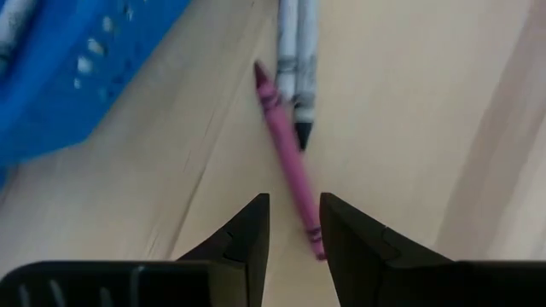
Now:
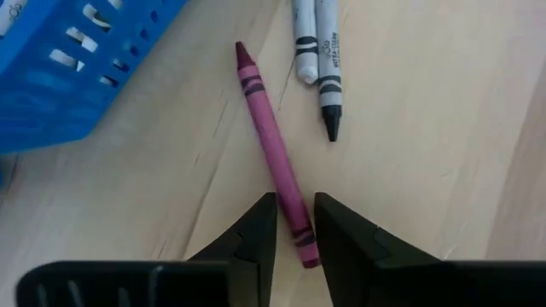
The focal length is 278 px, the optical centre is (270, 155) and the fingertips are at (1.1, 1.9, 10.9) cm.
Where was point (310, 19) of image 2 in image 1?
[292, 42]
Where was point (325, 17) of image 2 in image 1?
[305, 41]
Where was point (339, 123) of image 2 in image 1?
[310, 134]
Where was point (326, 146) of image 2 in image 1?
[297, 153]
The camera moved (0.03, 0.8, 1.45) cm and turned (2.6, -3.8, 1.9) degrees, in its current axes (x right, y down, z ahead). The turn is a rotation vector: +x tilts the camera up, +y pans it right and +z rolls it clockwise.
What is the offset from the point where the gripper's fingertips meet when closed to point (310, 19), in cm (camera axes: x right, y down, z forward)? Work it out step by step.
Match in image 1: (292, 42)
Lens distortion: small
Corrected for the turn = (292, 42) rotated by (-2.6, 3.8, -1.9) degrees = (307, 55)
Shift in y = 55 - 19 = 36 px
Pixels from centre = 55 - 155 = -100 px
Depth = (focal length * move down - pixels from centre * move ahead) / shift = (278 * 0.8 - (-100) * 1.45) / 36 = (222.4 - (-145)) / 36 = 367.4 / 36 = 10.2 cm
Right of the camera = (x - centre x) * depth / focal length = (310 - 270) * 10.2 / 278 = 1.5 cm
Down from the camera = (y - centre y) * depth / focal length = (19 - 155) * 10.2 / 278 = -5.0 cm
Offset = (right, down, depth) - fingertips = (1.5, -5.0, 10.2) - (1.1, 1.9, 10.9) = (0.4, -6.9, -0.7) cm
Between the fingers? no
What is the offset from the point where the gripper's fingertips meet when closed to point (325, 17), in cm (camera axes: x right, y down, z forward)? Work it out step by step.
Match in image 1: (305, 41)
Lens distortion: small
Corrected for the turn = (305, 41) rotated by (-2.6, 3.8, -1.9) degrees = (320, 53)
Shift in y = 53 - 17 = 36 px
Pixels from centre = 53 - 155 = -102 px
Depth = (focal length * move down - pixels from centre * move ahead) / shift = (278 * 0.8 - (-102) * 1.45) / 36 = (222.4 - (-147.9)) / 36 = 370.3 / 36 = 10.3 cm
Right of the camera = (x - centre x) * depth / focal length = (325 - 270) * 10.3 / 278 = 2.0 cm
Down from the camera = (y - centre y) * depth / focal length = (17 - 155) * 10.3 / 278 = -5.1 cm
Offset = (right, down, depth) - fingertips = (2.0, -5.1, 10.3) - (1.1, 1.9, 10.9) = (0.9, -7.0, -0.6) cm
Between the fingers? no
